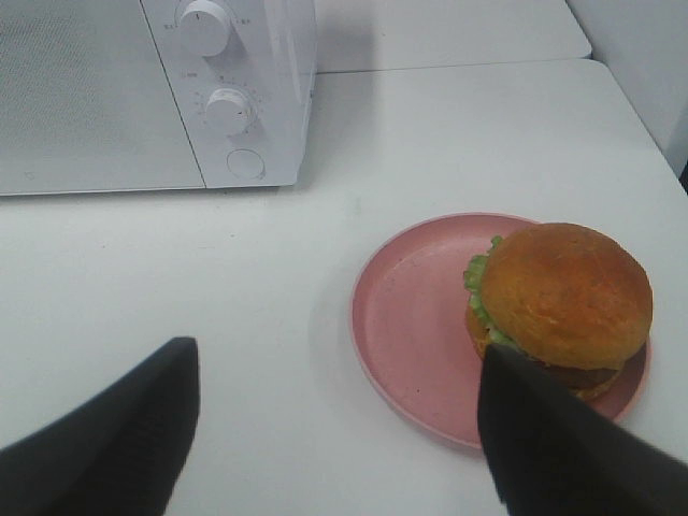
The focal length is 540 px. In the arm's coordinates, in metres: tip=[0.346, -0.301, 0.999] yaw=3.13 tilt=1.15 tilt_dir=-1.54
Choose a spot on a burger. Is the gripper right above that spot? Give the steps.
Burger: at (564, 296)
Going straight down, the gripper lands: below the image
Gap right in the image ≈ 0.118 m
Gap up in the image ≈ 0.129 m
Image right, in the arm's axes = (cos(yaw), sin(yaw)) = (cos(3.13), sin(3.13)) = (-1.000, 0.012)
Image up, in the arm's axes = (-sin(yaw), cos(yaw)) = (-0.012, -1.000)
Move = gap right × image right + gap up × image up = 0.118 × (-1.000, 0.012) + 0.129 × (-0.012, -1.000) = (-0.120, -0.128) m
New position = tip + move = (0.346, -0.301) + (-0.120, -0.128) = (0.226, -0.429) m
Distance to move = √((-0.120)² + (-0.128)²) = 0.175 m
Lined up (within 0.02 m)? 0.175 ≥ 0.02, so no
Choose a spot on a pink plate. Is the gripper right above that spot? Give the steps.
Pink plate: at (409, 321)
Going straight down, the gripper lands: below the image
Gap right in the image ≈ 0.038 m
Gap up in the image ≈ 0.187 m
Image right, in the arm's axes = (cos(yaw), sin(yaw)) = (cos(3.13), sin(3.13)) = (-1.000, 0.012)
Image up, in the arm's axes = (-sin(yaw), cos(yaw)) = (-0.012, -1.000)
Move = gap right × image right + gap up × image up = 0.038 × (-1.000, 0.012) + 0.187 × (-0.012, -1.000) = (-0.040, -0.187) m
New position = tip + move = (0.346, -0.301) + (-0.040, -0.187) = (0.306, -0.488) m
Distance to move = √((-0.040)² + (-0.187)²) = 0.191 m
Lined up (within 0.02 m)? 0.191 ≥ 0.02, so no
